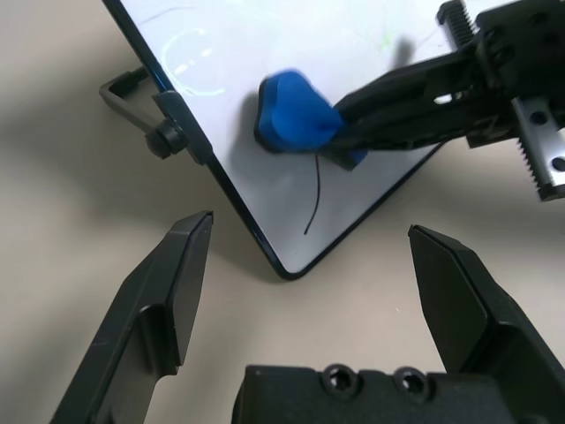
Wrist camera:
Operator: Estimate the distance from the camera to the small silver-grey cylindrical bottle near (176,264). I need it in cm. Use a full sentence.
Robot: I can't answer that: there isn't a small silver-grey cylindrical bottle in the photo.
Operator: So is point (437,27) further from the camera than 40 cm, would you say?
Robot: Nope.
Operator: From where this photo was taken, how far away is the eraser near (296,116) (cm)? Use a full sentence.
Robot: Seen from the camera, the eraser near (296,116) lies at a depth of 17 cm.
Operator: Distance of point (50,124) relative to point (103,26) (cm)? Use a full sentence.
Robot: The vector from point (103,26) to point (50,124) has a length of 8 cm.
